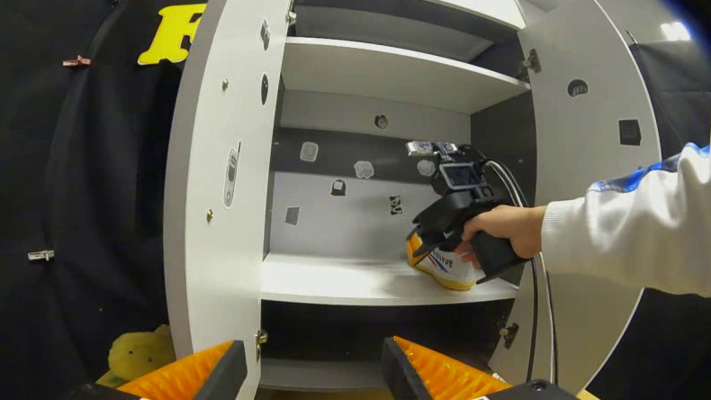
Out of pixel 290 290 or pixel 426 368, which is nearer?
pixel 426 368

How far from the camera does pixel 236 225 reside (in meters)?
0.24

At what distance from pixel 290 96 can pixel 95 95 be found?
2.245ft

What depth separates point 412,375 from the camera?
0.337 ft

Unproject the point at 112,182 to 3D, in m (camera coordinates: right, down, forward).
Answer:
(-0.723, -0.067, 0.636)

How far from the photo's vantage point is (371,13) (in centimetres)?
50.5

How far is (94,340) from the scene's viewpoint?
0.56m

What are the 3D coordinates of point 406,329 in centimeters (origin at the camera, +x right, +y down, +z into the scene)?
(13.5, 35.5, 63.6)

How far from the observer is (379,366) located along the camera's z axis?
1.539 feet

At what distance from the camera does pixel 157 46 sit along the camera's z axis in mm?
668

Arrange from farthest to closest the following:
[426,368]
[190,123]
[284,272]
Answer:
1. [284,272]
2. [190,123]
3. [426,368]

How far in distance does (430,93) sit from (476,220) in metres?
0.40

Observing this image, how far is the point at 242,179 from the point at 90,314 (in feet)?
3.06

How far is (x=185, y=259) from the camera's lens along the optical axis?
13.7cm

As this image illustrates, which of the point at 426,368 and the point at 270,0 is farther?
the point at 270,0

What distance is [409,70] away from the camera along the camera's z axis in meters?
0.50

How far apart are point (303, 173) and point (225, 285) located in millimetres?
458

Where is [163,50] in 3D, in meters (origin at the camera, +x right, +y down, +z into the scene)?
(-0.611, -0.585, 0.677)

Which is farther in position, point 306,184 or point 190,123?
point 306,184

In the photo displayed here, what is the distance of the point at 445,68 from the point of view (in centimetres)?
46.8

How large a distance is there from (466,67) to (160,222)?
0.90 meters

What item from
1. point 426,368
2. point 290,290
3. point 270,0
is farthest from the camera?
point 290,290

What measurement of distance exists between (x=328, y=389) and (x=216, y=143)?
465mm
